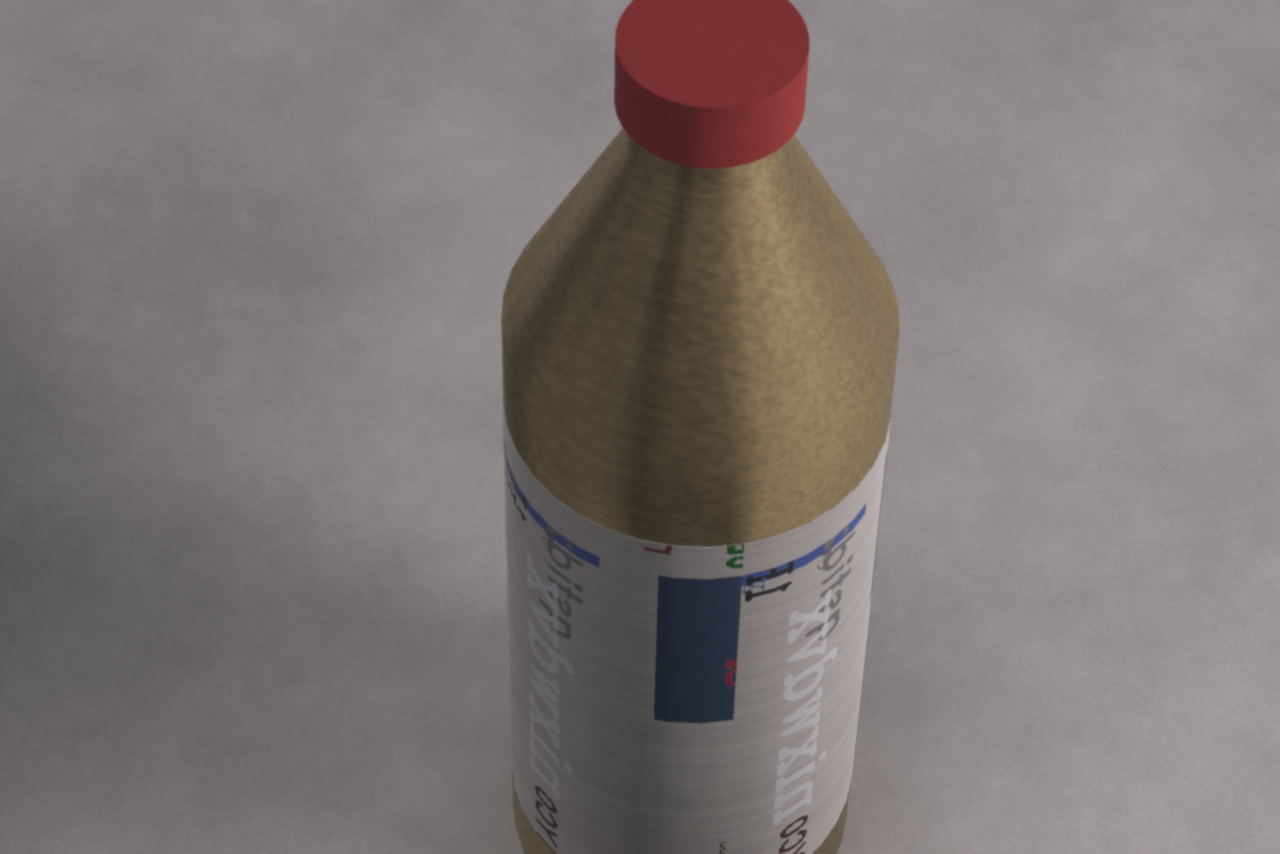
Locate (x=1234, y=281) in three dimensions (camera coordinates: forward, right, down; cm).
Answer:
(77.6, 13.5, -3.3)

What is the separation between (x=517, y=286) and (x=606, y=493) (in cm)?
3.8

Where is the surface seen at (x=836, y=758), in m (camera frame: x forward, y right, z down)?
(0.640, 0.037, 0.062)

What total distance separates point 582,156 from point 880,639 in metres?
0.154

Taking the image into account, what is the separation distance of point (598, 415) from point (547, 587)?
0.053 meters

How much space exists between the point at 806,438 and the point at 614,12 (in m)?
0.298

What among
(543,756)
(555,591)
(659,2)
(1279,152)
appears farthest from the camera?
(1279,152)

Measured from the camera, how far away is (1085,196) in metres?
0.793

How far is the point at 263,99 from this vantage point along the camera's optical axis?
81.0cm

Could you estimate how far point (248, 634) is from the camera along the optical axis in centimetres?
70.7

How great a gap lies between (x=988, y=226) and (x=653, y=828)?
21.1 cm

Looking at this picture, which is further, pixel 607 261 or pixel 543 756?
pixel 543 756

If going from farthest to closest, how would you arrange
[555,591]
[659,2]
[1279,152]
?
1. [1279,152]
2. [555,591]
3. [659,2]

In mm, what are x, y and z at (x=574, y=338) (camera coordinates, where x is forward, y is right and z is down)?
(552, -11, -14)

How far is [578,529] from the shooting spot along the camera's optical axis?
22.58 inches

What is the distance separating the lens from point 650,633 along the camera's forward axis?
58.6 cm

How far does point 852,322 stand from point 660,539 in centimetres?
4.9

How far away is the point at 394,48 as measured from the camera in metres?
0.822

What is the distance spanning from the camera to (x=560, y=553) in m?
0.583

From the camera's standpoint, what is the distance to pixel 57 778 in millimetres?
683

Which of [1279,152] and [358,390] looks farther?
[1279,152]

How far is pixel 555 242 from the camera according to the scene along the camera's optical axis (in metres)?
0.557

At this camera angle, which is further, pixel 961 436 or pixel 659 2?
pixel 961 436
